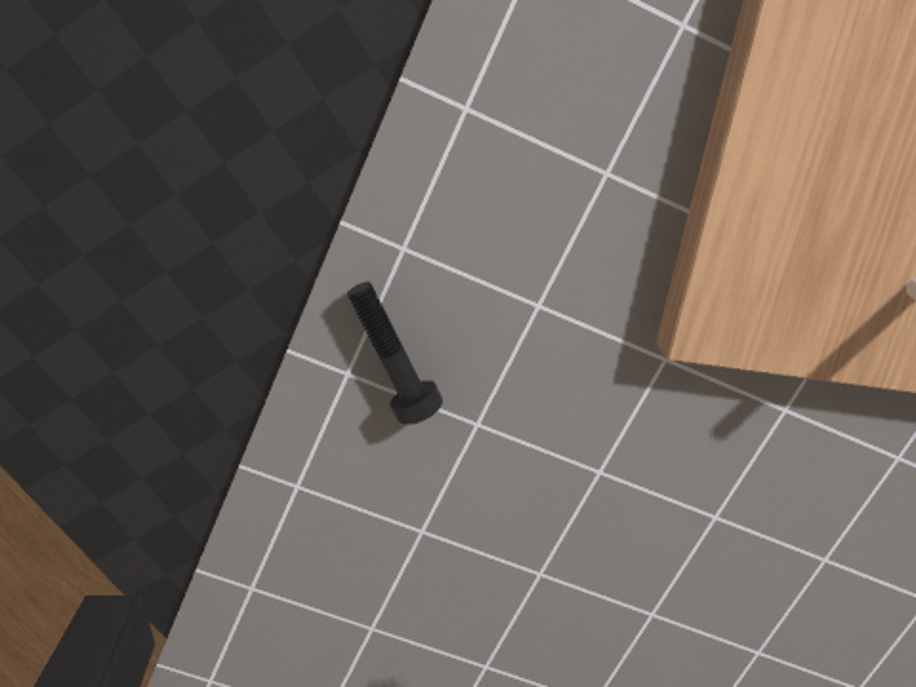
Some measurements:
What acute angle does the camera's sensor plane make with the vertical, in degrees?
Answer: 67 deg
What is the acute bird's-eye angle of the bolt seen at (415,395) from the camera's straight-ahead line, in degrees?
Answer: 21 deg
